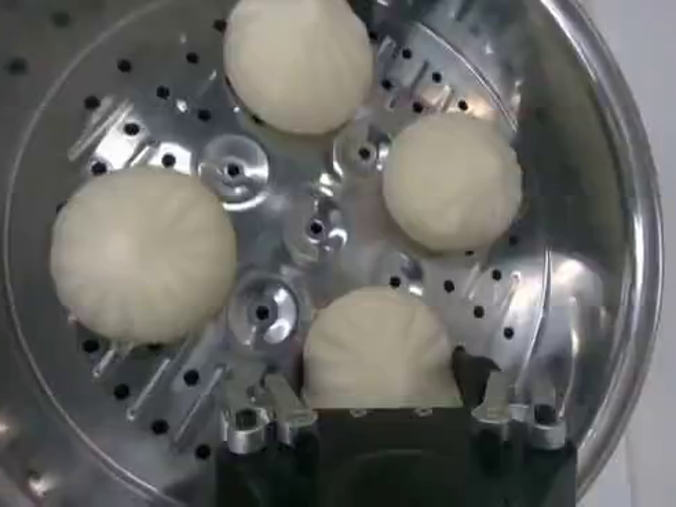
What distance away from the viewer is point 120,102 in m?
0.232

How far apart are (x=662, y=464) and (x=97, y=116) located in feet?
1.552

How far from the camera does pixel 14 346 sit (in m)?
0.194

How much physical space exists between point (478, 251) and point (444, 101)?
0.293 feet

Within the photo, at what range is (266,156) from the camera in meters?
0.242

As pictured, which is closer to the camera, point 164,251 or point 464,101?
point 164,251

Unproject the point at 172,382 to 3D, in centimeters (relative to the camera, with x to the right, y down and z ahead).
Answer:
(-7.6, 5.9, 21.2)

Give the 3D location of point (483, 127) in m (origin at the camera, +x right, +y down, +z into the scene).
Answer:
(0.072, -0.062, 0.223)

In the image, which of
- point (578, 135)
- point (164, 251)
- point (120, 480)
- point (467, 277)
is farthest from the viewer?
point (467, 277)

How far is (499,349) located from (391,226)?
0.294 feet

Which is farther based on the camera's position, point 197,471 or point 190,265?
point 197,471

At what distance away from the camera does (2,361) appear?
18.6cm

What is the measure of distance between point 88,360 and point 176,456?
58 mm

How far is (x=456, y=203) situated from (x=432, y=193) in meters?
0.012

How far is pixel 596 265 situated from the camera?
21.9cm

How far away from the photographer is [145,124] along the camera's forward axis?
0.761ft

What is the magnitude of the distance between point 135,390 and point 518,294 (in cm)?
20.2

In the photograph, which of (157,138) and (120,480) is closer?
(120,480)

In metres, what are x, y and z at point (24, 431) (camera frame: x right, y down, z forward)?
(-0.121, 0.069, 0.179)

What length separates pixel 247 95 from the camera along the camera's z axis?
22.5 cm

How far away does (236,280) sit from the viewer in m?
0.226

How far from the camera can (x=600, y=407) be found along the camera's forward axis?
0.597ft

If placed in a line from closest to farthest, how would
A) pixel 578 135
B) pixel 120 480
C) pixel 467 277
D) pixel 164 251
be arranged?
pixel 164 251, pixel 120 480, pixel 578 135, pixel 467 277
